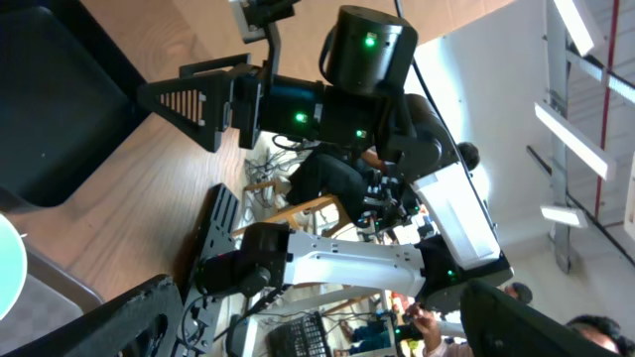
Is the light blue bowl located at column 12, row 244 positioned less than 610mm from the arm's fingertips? Yes
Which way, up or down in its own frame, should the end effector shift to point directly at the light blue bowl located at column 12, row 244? Down
